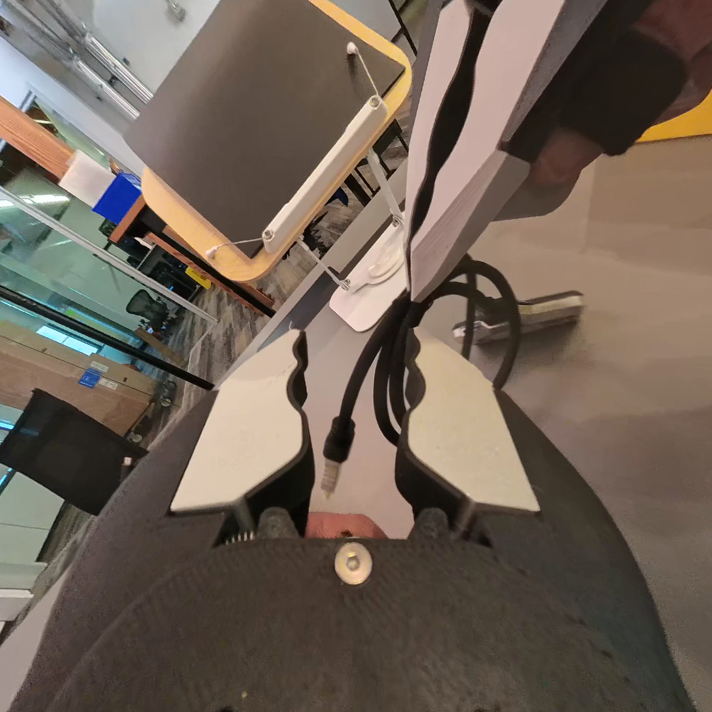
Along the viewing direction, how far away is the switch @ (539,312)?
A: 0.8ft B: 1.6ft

A

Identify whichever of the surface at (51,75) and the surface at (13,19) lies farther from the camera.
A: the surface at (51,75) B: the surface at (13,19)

A

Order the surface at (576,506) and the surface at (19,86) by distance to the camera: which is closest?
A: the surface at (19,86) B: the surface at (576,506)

B

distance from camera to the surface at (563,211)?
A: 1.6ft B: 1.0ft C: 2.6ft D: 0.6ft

B

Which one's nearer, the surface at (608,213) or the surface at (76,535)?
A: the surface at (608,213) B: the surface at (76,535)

A

